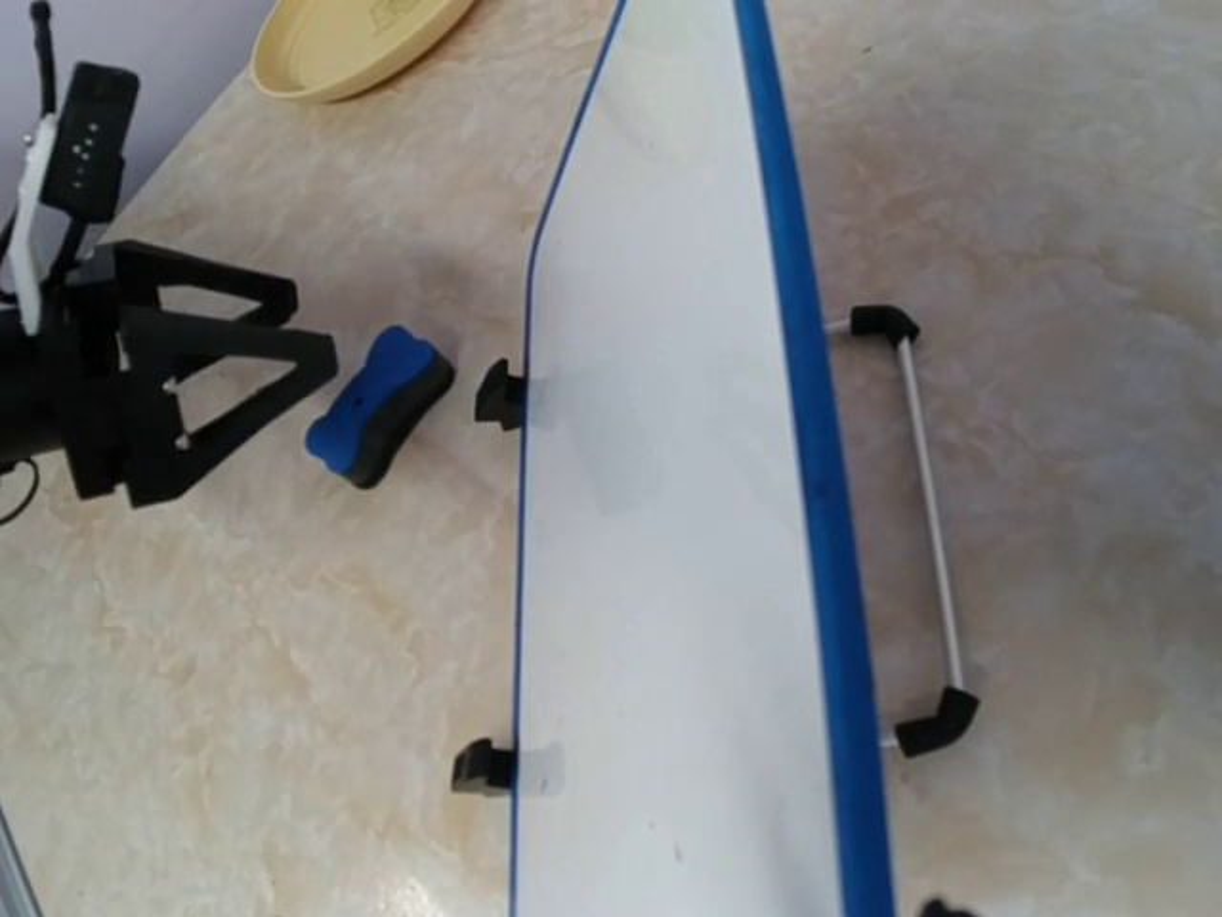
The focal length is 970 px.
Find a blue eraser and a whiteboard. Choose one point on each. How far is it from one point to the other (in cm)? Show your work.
Blue eraser: at (405, 377), depth ≈ 41.5 cm
Whiteboard: at (697, 726), depth ≈ 16.1 cm
Gap across the image ≈ 12.9 cm
Depth gap = 41.5 − 16.1 = 25.4 cm
Total distance = √(gap across the image² + depth gap²) = √(12.9² + 25.4²) = 28.5 cm
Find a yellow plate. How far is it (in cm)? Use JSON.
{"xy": [319, 48], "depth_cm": 62.7}
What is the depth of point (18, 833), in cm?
43.9
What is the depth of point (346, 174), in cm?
54.5
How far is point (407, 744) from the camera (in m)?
0.357
